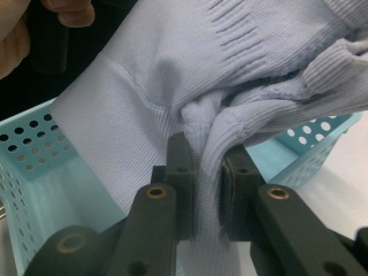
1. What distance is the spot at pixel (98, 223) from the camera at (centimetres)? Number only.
24.2
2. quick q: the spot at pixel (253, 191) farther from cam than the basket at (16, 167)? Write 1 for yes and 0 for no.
0
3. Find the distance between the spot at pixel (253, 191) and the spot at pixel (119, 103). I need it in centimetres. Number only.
9.5
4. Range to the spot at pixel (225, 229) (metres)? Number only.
0.086
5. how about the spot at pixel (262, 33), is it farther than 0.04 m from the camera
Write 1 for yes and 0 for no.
1
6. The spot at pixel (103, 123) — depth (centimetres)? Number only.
14.6
